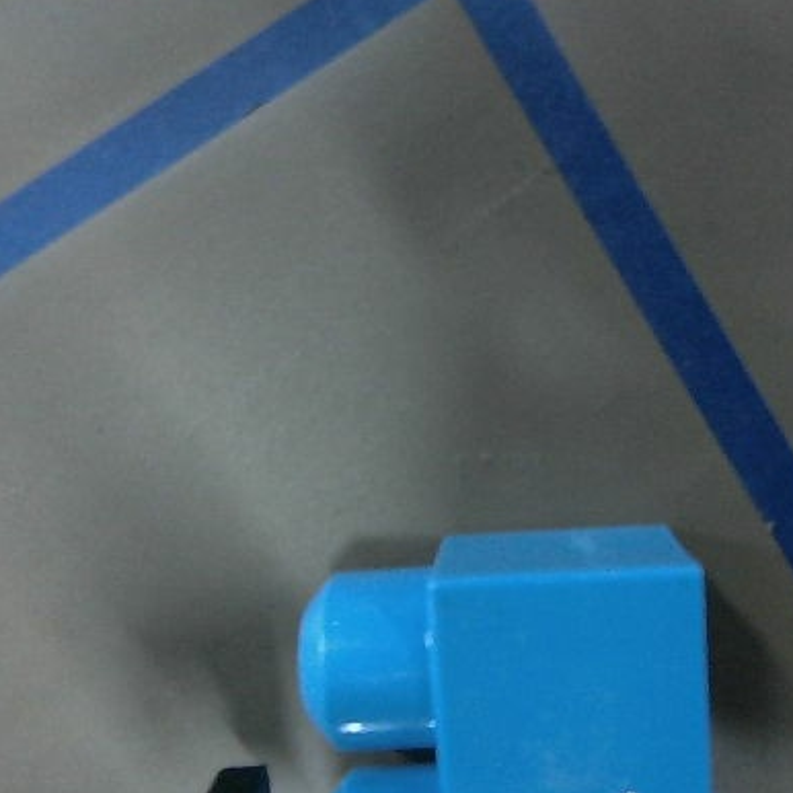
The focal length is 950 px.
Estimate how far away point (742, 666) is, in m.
0.161
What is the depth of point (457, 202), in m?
0.154
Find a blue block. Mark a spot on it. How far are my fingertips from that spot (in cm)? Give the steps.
Where the fingertips would meet: pixel (568, 783), depth ≈ 16.0 cm
Blue block: pixel (537, 658), depth ≈ 12.9 cm
Ahead = object depth - fingertip depth = 12.9 - 16.0 = -3.1 cm
Right of the fingertips ≈ -0.7 cm
Down from the fingertips ≈ -2.8 cm
Total distance = √(ahead² + right² + down²) = √((-3.1)² + (-0.7)² + (-2.8)²) = 4.2 cm
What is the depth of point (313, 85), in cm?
15.3
